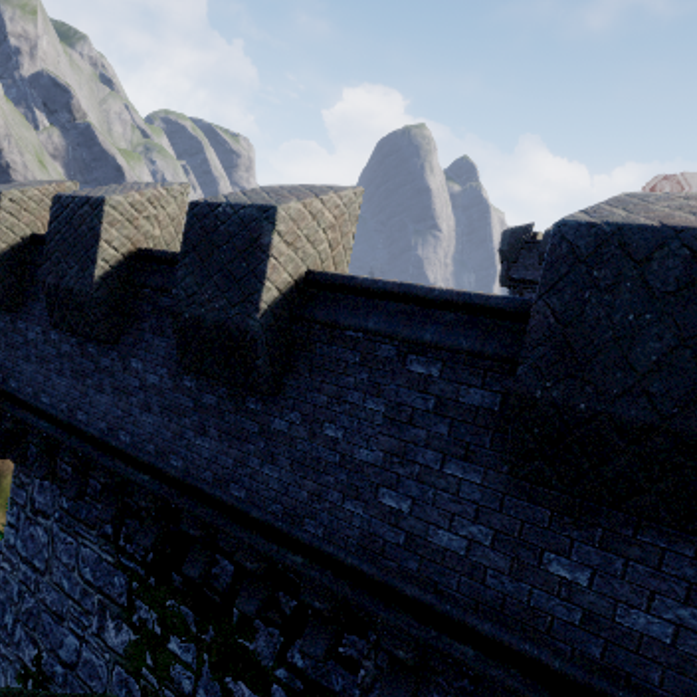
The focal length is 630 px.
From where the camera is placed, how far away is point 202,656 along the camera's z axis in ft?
24.6

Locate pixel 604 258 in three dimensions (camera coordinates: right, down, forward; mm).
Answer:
(1608, -551, 4149)

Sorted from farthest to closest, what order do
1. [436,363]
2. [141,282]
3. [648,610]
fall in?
[141,282]
[436,363]
[648,610]

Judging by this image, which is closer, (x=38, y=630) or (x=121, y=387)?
(x=121, y=387)

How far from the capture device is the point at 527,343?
14.4ft

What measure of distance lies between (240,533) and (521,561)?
3.18m

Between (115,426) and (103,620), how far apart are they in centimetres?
306

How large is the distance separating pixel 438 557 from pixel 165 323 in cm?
441

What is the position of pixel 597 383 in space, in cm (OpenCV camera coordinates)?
(156, 23, 408)

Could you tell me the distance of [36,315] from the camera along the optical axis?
9701 mm

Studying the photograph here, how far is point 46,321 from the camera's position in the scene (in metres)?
9.50

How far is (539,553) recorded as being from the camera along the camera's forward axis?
4696 mm

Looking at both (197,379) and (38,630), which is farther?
(38,630)

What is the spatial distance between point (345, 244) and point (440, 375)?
2.14 meters

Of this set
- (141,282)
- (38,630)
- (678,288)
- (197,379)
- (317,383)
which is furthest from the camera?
(38,630)

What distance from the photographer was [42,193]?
399 inches

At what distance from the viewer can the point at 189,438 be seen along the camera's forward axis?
7244 mm

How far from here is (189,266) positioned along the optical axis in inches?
263

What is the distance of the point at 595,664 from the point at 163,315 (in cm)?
585

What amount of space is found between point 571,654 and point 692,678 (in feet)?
2.50

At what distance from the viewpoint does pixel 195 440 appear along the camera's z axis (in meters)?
7.18

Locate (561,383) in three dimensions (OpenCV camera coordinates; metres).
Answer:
(1.38, 0.24, 4.22)

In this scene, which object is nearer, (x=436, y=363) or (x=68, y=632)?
(x=436, y=363)
